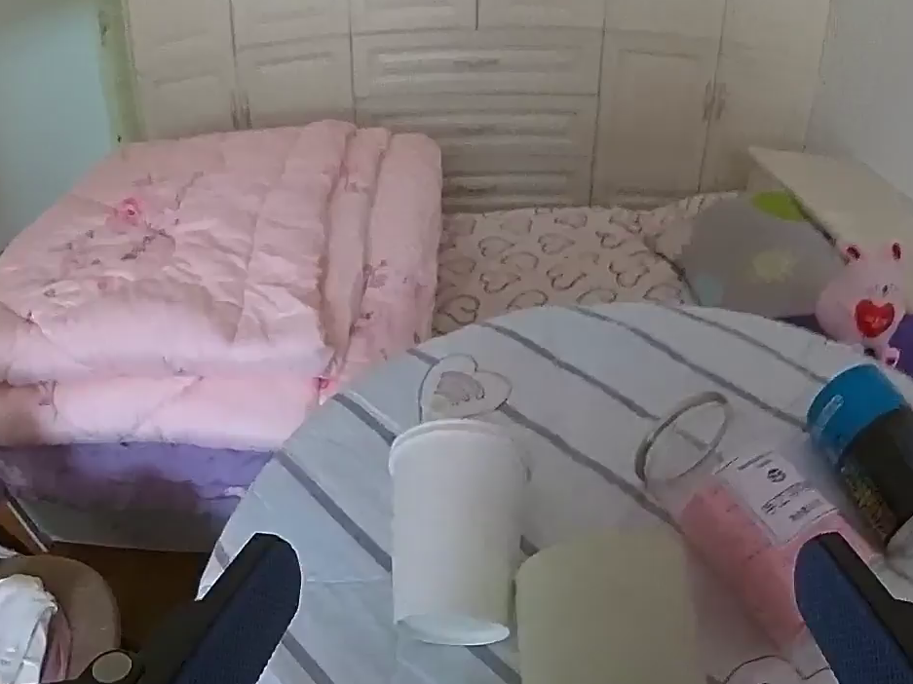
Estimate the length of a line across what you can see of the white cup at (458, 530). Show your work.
Physical size ~ 6.0 cm
Edge pixels: (390, 532), (522, 529)
Size in pixels = sqrt((522 - 390)**2 + (532 - 529)**2) = 132 px
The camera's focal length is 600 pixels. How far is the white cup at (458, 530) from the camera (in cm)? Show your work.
Distance = focal length * physical size / size in pixels = 600 * 6.0 / 132 = 27.3 cm
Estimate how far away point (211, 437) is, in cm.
74.5
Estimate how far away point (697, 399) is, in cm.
32.6
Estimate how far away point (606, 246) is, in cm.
143.9
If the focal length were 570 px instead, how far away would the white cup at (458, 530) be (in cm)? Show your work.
Distance = focal length * physical size / size in pixels = 570 * 6.0 / 132 = 25.9 cm
